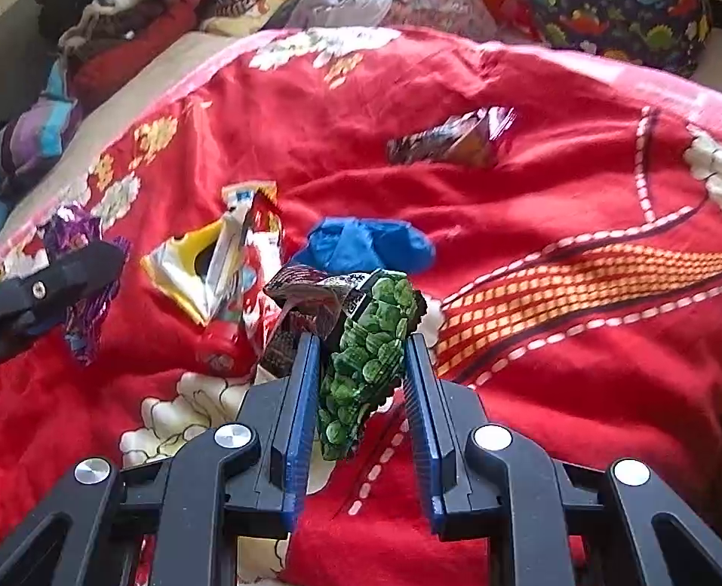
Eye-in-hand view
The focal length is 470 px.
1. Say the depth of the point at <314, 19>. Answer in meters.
I'd estimate 1.198 m.
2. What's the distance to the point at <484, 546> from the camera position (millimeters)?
The camera is 146 mm from the point at <484, 546>.
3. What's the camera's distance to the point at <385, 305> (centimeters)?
It's roughly 12.5 cm from the lens.
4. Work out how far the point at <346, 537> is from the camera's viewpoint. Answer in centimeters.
Its depth is about 16.3 cm.
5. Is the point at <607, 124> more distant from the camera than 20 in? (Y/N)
N
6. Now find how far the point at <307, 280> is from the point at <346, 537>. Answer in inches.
Roughly 4.0 in in a straight line.
